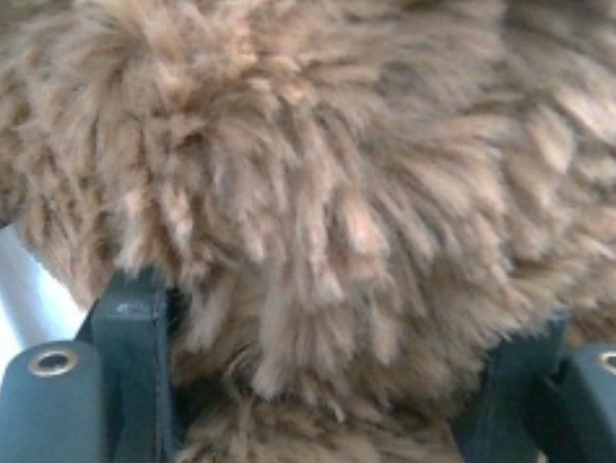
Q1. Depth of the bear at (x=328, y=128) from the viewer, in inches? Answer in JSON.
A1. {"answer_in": 2.8}

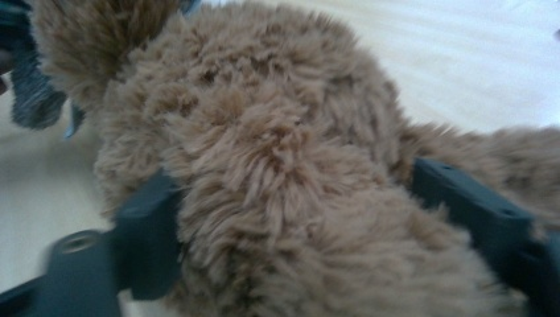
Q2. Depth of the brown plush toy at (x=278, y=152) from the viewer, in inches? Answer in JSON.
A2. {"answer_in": 3.1}

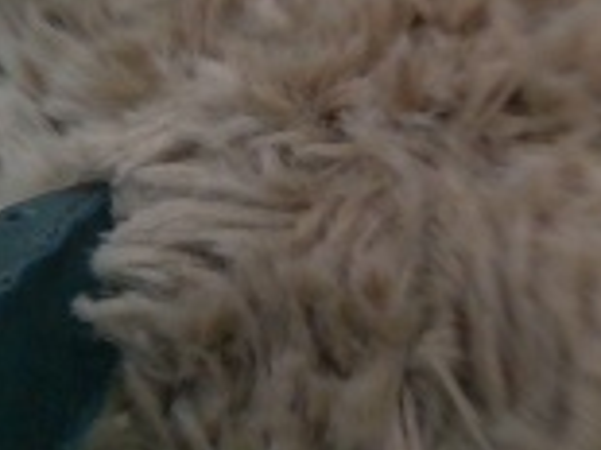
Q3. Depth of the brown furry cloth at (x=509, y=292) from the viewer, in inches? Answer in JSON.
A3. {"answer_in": 2.8}

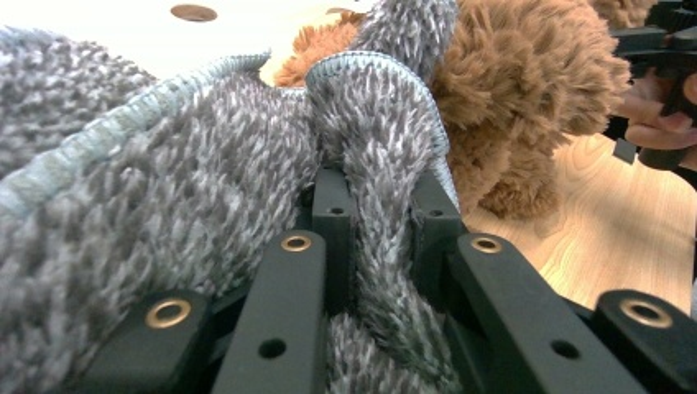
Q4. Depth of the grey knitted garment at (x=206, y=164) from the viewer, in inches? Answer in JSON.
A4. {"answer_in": 3.5}

